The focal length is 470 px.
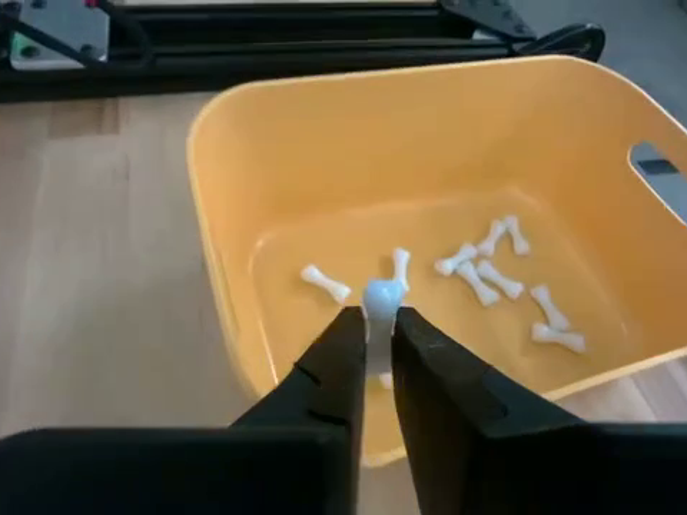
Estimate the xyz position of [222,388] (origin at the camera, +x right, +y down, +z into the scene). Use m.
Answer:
(-0.050, 0.054, 0.191)

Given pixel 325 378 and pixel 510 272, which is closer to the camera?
pixel 325 378

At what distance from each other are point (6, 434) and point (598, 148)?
0.955 ft

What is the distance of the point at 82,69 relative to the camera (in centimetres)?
26.8

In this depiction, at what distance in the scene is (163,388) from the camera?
187 mm

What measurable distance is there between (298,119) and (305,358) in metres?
0.14

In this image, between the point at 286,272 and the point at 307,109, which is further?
the point at 286,272

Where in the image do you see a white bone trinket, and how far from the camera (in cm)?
[384, 299], 11.2 cm

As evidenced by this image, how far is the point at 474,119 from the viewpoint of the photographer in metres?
0.23

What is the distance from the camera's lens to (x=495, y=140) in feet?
0.81

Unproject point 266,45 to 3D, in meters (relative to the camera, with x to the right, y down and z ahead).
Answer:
(-0.052, -0.143, 0.310)

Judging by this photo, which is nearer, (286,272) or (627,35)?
(286,272)

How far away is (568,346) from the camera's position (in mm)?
215

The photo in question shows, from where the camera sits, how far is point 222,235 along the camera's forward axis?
175 mm

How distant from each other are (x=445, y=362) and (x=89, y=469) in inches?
2.20

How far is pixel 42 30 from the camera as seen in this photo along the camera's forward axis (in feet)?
0.89

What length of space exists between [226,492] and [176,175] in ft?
0.79

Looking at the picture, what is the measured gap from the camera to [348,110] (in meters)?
0.20
